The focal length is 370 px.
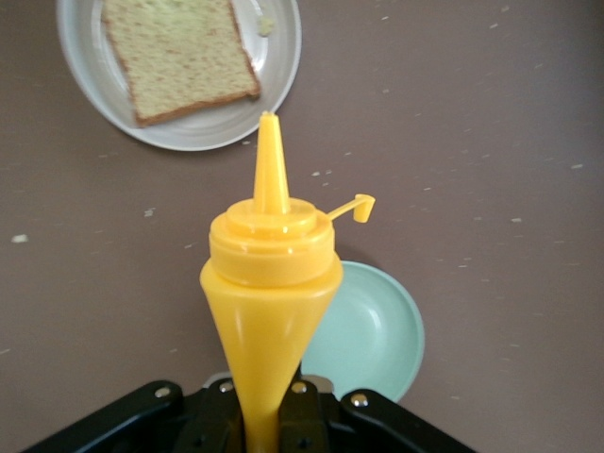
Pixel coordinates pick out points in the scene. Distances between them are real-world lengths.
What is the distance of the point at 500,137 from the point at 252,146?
0.856ft

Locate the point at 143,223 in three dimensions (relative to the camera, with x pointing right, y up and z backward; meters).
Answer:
(-0.161, 0.005, -0.364)

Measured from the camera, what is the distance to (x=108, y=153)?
34.8cm

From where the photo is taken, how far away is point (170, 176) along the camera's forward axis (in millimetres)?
358

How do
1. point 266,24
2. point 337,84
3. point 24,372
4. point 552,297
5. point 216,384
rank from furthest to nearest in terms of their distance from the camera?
point 552,297
point 24,372
point 337,84
point 266,24
point 216,384

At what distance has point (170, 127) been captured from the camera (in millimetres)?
339

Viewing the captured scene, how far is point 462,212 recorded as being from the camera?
0.396 meters

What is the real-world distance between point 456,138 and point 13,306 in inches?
19.11

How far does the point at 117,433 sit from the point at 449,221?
0.371 metres

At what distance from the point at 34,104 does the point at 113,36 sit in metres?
0.102

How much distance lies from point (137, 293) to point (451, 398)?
38.4cm

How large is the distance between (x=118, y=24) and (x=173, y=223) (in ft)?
0.592

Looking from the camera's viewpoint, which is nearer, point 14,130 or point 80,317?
point 14,130

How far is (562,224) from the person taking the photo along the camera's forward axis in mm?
411

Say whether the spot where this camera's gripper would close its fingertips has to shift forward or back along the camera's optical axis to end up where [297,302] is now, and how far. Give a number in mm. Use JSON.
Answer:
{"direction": "back", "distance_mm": 69}

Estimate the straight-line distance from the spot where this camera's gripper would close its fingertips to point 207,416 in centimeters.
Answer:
6.8

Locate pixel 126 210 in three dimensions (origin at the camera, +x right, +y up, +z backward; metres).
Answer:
(-0.176, 0.017, -0.360)

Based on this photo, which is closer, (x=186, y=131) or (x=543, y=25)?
(x=186, y=131)

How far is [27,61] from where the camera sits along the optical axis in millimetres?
325

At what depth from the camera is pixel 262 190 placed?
100mm

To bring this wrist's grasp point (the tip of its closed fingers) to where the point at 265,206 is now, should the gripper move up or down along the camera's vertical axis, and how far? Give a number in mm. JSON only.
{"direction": "up", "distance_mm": 66}

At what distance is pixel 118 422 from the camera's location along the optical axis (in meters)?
0.098

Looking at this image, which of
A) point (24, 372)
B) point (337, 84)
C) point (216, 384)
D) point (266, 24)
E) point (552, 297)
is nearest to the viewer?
point (216, 384)

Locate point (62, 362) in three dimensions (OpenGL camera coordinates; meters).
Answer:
(-0.256, -0.143, -0.384)

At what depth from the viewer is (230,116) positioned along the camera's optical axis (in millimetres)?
345

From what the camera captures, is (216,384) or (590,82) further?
(590,82)

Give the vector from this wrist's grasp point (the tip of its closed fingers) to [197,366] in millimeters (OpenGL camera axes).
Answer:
(-107, -93, -237)
